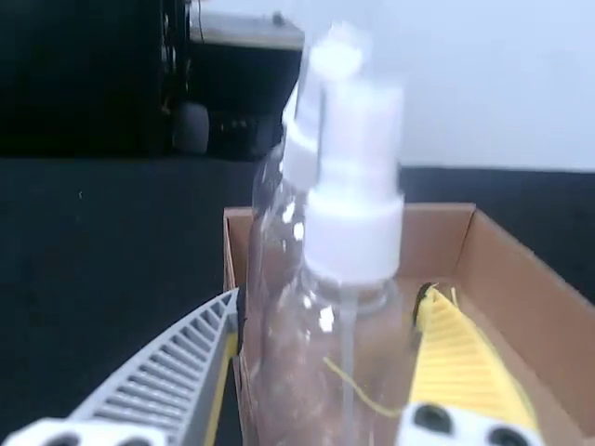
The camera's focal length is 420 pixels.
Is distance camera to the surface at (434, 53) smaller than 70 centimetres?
No

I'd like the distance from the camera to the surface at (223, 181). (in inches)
15.4 inches

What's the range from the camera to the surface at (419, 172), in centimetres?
47.6 centimetres

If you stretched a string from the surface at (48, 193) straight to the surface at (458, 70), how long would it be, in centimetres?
106.4 centimetres

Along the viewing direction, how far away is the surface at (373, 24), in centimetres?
147.6 centimetres

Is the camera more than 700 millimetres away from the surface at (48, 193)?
No

